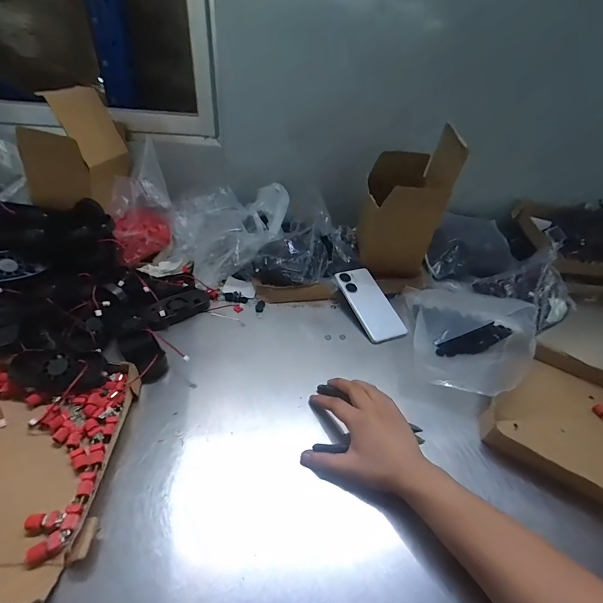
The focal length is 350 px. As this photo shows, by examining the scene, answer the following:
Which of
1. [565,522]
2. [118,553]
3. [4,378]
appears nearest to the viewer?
[118,553]

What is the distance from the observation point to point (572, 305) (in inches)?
28.23

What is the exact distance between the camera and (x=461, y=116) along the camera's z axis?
4.586ft

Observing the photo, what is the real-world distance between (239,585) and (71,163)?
0.675 m

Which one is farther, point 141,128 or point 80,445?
point 141,128

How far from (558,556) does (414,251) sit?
1.572ft

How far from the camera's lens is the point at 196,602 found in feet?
1.047

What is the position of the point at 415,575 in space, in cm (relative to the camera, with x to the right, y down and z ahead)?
(11.3, 27.3, 34.5)

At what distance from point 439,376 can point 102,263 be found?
571 millimetres

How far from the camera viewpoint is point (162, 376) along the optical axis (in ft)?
1.658

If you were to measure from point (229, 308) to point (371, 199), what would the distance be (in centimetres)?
34.1

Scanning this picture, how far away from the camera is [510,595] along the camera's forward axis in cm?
31.6

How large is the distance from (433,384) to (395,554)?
23.0cm

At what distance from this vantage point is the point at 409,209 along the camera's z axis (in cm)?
60.6

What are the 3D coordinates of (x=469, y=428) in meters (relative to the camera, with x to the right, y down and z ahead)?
(0.230, 0.173, 0.473)

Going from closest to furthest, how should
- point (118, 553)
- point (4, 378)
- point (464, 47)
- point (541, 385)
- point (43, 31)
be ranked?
point (118, 553)
point (4, 378)
point (541, 385)
point (43, 31)
point (464, 47)

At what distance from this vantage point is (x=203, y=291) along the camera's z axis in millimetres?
638

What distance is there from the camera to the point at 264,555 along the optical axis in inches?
13.61

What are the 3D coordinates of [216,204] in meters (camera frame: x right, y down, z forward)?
(-0.198, -0.227, 0.809)

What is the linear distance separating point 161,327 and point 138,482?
260mm

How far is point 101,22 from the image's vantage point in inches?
29.53

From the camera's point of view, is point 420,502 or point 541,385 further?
point 541,385

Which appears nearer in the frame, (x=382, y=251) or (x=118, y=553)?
(x=118, y=553)
